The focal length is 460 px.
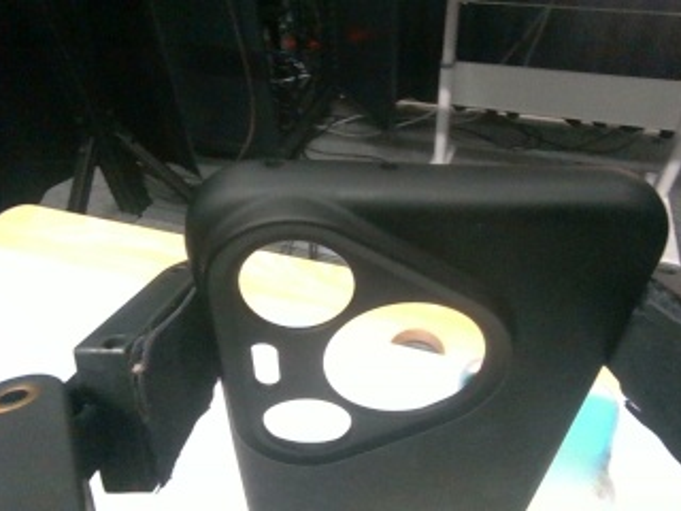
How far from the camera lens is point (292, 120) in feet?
5.896

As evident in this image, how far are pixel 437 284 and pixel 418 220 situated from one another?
0.011 meters

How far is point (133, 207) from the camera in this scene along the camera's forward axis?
1.626 meters

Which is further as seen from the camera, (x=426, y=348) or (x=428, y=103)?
(x=428, y=103)

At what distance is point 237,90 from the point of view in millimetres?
1469

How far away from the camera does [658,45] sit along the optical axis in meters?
1.453

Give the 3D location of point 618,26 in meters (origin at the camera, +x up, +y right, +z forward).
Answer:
(0.749, 0.908, 1.453)

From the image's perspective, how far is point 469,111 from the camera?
208.9 centimetres

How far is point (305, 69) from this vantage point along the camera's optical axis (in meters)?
1.841

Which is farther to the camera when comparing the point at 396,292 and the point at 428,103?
the point at 428,103

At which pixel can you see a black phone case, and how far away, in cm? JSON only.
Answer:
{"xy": [416, 352], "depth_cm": 38.4}

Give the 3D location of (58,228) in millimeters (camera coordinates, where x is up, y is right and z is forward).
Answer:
(32, -338, 572)

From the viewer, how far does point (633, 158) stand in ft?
5.719

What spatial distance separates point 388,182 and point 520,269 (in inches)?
1.01

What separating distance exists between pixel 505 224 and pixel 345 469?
0.061 m

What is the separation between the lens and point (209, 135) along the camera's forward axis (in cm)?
163.2

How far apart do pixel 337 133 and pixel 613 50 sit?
1079mm
